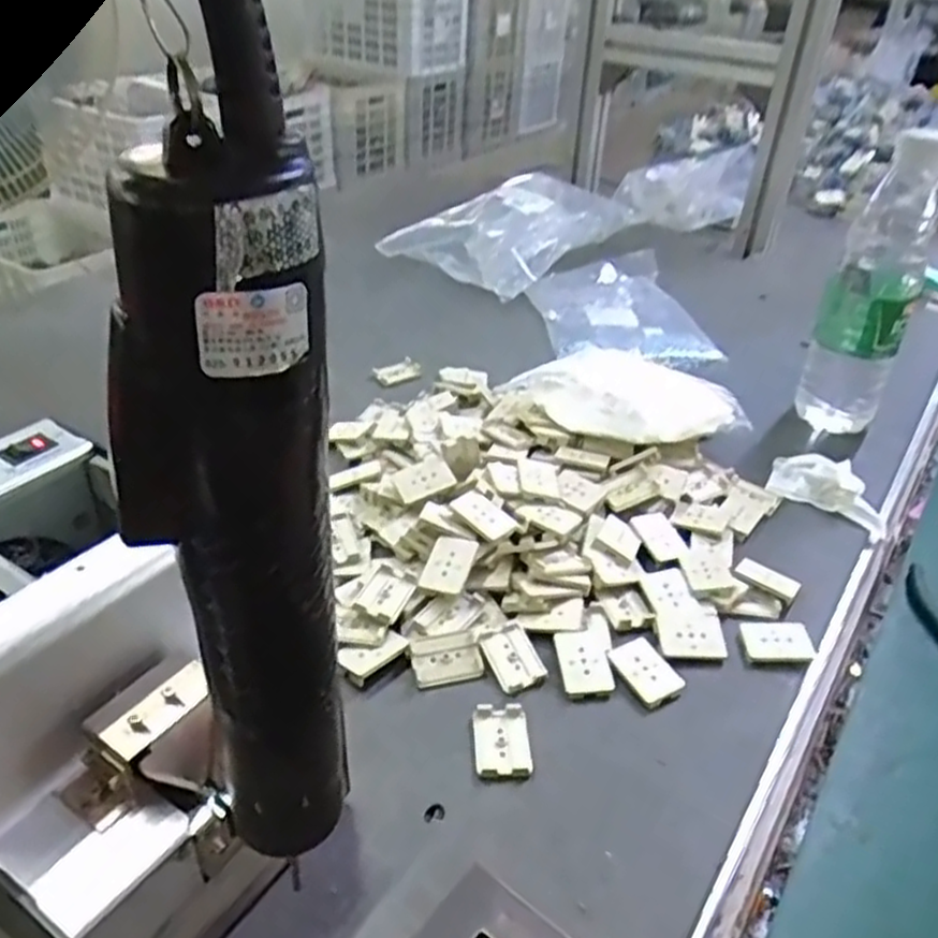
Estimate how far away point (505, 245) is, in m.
0.90
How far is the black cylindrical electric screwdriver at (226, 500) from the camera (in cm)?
19.4
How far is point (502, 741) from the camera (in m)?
0.41
